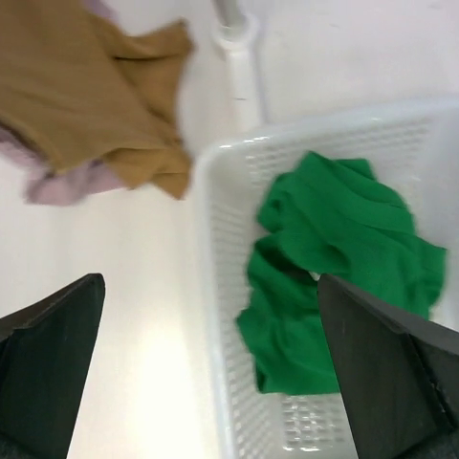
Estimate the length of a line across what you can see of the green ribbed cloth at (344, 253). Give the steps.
True size ≈ 19.5 cm
Endpoints: (243, 337), (405, 205)
Size in pixels = √((405 − 243)² + (337 − 205)²) = 209 px
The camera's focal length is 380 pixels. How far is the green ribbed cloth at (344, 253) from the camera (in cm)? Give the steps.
Distance from the camera = focal length × true size / size in pixels = 380 × 19.5 / 209 = 35.5 cm
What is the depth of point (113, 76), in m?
0.425
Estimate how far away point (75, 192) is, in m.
0.459
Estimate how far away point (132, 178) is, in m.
0.436
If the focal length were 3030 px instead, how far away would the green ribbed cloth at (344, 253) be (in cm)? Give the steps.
Distance from the camera = focal length × true size / size in pixels = 3030 × 19.5 / 209 = 282.7 cm
